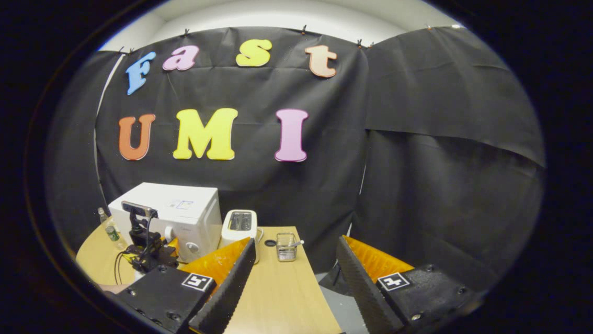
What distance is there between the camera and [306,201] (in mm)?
966

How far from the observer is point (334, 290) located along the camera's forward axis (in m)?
0.982

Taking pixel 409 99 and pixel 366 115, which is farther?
pixel 366 115

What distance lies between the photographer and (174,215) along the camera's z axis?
1.331 feet

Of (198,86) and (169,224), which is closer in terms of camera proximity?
(169,224)

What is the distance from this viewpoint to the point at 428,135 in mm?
556

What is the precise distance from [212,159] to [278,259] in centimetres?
66.0

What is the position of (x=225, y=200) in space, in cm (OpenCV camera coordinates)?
(-40.0, 21.2, 86.4)

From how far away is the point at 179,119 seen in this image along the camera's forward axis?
742 millimetres

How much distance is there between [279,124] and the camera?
0.878 metres

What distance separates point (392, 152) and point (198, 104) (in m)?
1.082

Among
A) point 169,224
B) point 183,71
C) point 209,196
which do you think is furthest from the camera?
point 183,71

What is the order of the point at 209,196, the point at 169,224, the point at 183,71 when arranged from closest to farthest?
the point at 169,224, the point at 209,196, the point at 183,71

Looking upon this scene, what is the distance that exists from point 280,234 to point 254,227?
0.134 metres

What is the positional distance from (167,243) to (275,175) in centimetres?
65.8

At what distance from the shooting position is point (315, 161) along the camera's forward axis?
94.2 centimetres

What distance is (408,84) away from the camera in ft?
2.035

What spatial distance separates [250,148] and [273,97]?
1.158 feet

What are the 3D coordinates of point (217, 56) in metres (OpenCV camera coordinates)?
(-0.466, -0.770, 0.722)

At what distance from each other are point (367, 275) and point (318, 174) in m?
0.881

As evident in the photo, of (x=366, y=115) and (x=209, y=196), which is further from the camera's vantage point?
(x=366, y=115)

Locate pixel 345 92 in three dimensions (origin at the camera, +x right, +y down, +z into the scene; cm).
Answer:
(30.6, -52.0, 91.4)

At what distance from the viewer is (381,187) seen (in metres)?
0.827
